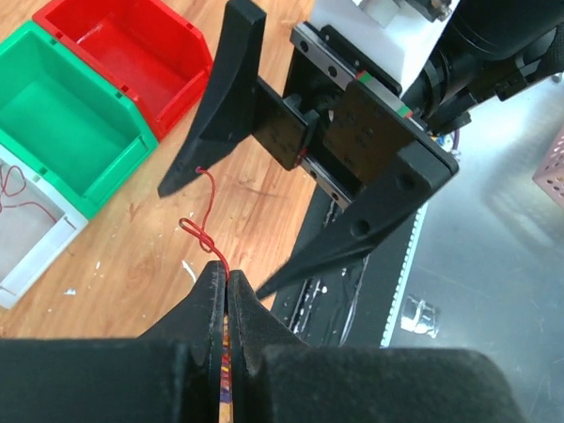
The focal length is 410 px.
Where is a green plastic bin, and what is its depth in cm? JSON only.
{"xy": [31, 94], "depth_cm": 48.5}
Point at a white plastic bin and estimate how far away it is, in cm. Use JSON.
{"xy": [8, 246], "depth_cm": 44.7}
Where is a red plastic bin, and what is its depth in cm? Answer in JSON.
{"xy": [139, 44], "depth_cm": 52.9}
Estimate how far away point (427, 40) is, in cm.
16.6
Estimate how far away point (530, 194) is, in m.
0.637
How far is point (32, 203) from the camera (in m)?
0.462
